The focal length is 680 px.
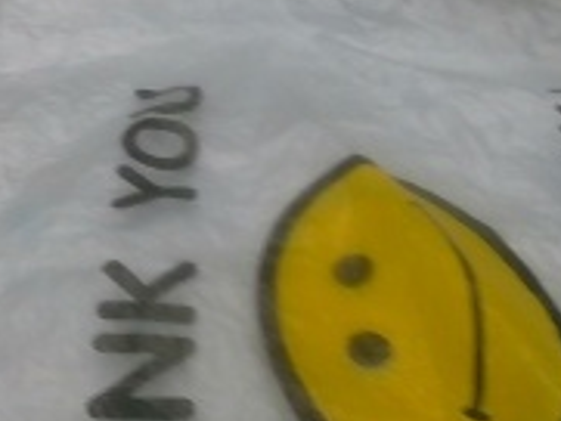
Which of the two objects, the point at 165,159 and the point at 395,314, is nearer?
the point at 395,314

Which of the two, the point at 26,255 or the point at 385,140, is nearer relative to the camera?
the point at 26,255

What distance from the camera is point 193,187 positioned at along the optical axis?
0.751ft

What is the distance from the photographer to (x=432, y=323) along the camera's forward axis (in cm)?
19.3

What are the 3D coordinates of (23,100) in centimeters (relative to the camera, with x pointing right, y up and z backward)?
(-10.1, 4.4, -25.6)

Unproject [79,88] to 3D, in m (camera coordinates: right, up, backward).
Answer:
(-0.081, 0.049, -0.265)

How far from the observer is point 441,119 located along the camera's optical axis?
0.258 meters

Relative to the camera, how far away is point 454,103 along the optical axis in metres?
0.264

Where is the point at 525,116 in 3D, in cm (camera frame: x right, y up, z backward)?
(8.7, 3.4, -25.9)

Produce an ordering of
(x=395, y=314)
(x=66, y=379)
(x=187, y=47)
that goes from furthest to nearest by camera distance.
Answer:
(x=187, y=47) > (x=395, y=314) > (x=66, y=379)

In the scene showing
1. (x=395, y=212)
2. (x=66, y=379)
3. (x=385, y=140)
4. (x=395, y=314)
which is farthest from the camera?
(x=385, y=140)

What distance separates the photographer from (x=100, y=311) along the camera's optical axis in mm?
189

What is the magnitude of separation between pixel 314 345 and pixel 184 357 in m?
0.036

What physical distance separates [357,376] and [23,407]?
0.088 m

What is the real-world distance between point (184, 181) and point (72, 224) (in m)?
0.041

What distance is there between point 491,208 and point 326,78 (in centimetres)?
8.7

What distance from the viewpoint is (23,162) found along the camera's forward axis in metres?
0.232

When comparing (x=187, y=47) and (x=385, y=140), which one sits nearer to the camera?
(x=385, y=140)

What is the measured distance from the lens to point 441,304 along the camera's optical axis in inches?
7.77

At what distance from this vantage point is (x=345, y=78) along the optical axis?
275 millimetres

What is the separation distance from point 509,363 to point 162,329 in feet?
0.306

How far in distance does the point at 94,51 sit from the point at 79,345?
14.9cm

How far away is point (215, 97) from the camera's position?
0.265 meters
